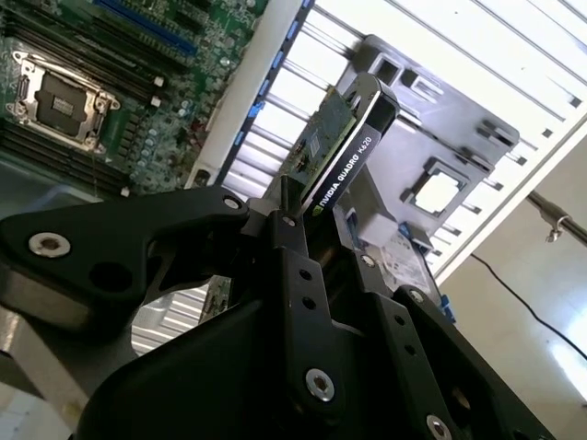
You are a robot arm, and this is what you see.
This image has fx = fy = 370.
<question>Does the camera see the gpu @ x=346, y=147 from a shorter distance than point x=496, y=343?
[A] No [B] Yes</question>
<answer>[B]</answer>
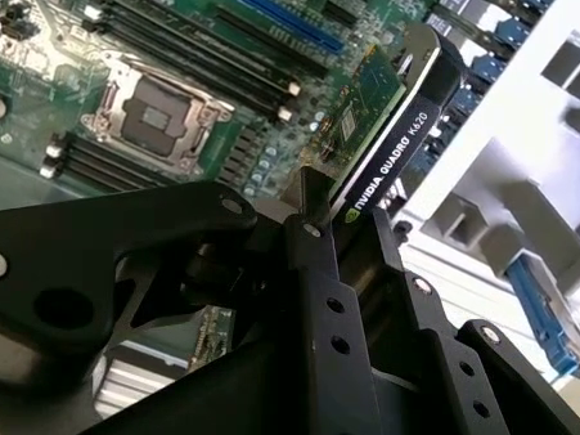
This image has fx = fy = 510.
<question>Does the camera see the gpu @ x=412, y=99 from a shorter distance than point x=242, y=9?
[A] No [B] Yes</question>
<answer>[B]</answer>
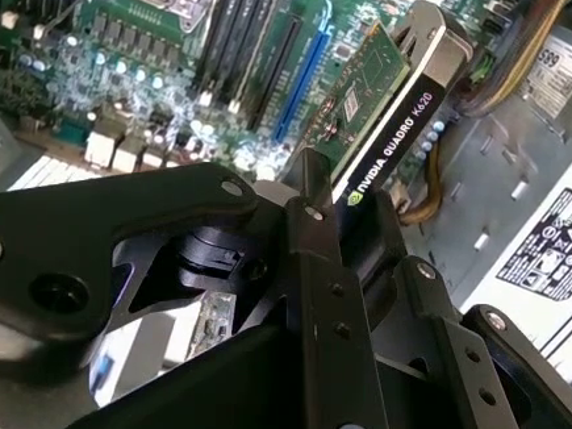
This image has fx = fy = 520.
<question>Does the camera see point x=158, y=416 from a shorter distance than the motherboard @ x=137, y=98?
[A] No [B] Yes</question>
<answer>[B]</answer>
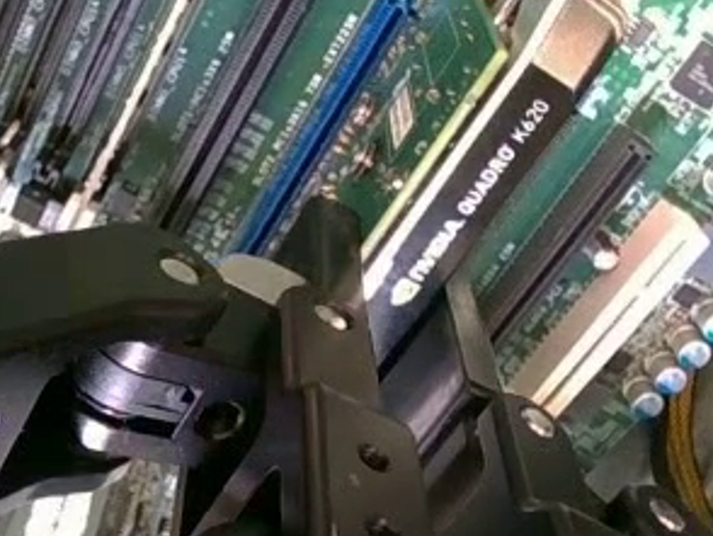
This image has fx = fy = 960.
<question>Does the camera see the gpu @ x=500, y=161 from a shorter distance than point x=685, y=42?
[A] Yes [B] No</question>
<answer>[A]</answer>
